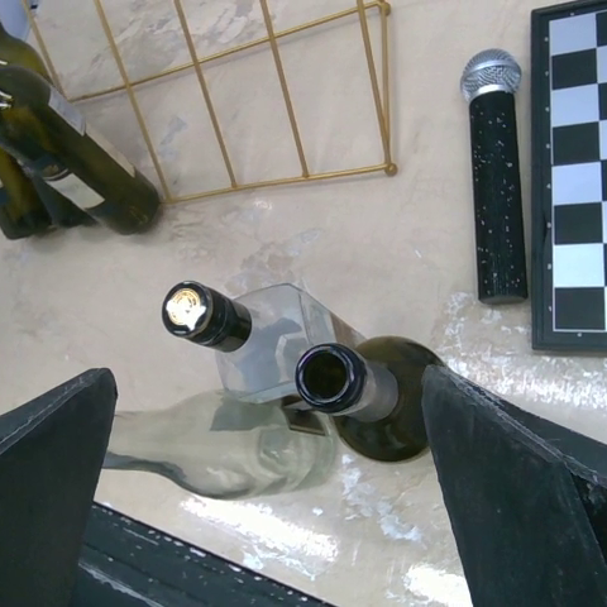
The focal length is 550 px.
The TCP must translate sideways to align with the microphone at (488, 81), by 195 mm right.
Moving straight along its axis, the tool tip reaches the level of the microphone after 392 mm.
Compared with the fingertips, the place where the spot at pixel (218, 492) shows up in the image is lower.
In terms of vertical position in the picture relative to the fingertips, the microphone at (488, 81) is further up.
